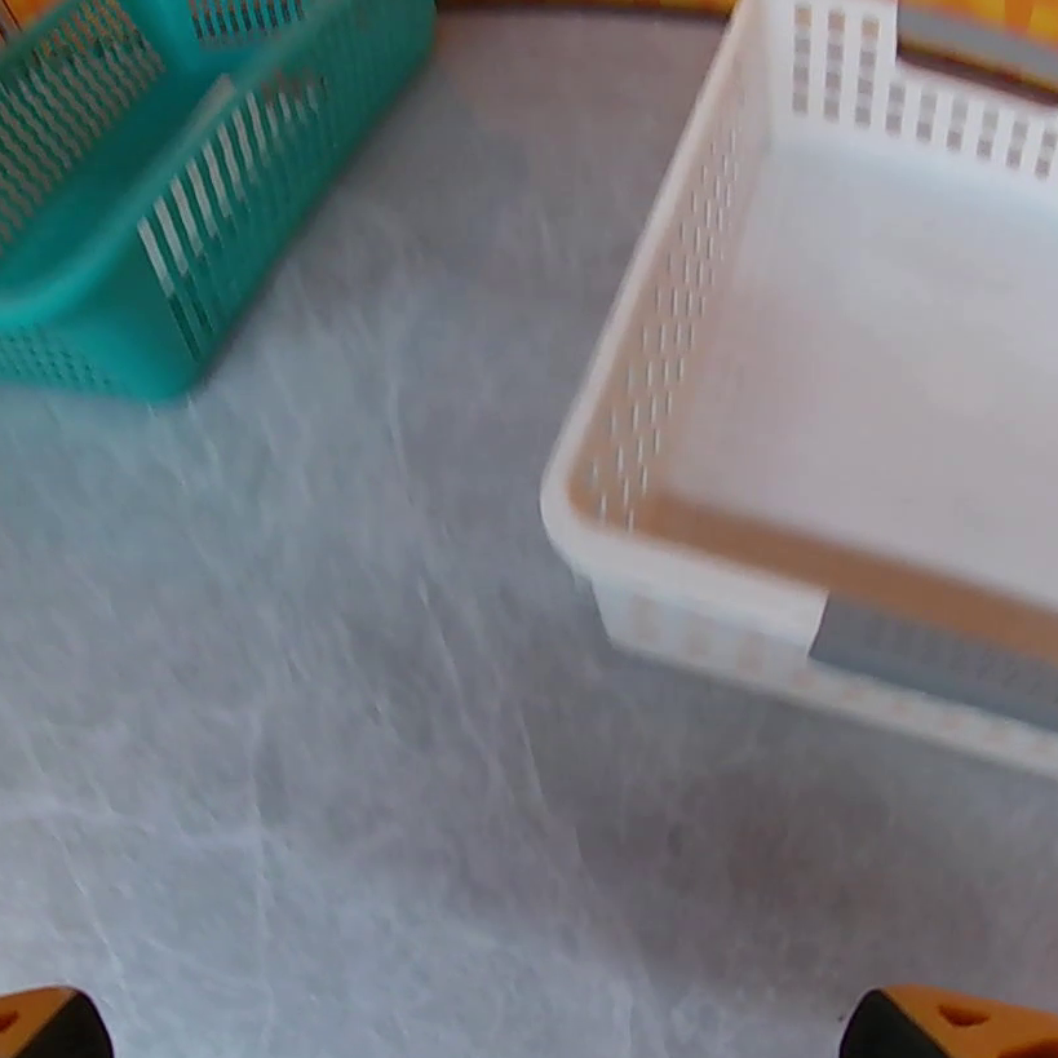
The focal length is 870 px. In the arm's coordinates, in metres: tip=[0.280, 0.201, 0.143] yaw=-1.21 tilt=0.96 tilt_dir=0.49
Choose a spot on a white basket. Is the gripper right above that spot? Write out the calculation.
White basket: at (915, 445)
Where the gripper would land: (563, 1011)
Gap right in the picture ≈ 0.130 m
Gap up in the picture ≈ 0.165 m
Picture right, in the arm's axes = (cos(yaw), sin(yaw)) = (cos(-1.21), sin(-1.21)) = (0.353, -0.936)
Picture up, in the arm's axes = (-sin(yaw), cos(yaw)) = (0.936, 0.353)
Move = gap right × picture right + gap up × picture up = 0.130 × (0.353, -0.936) + 0.165 × (0.936, 0.353) = (0.200, -0.063) m
Goal = tip + move = (0.280, 0.201) + (0.200, -0.063) = (0.480, 0.138) m
Distance to move = √(0.200² + (-0.063)²) = 0.210 m
Lined up (within 0.02 m)? 0.210 ≥ 0.02, so no
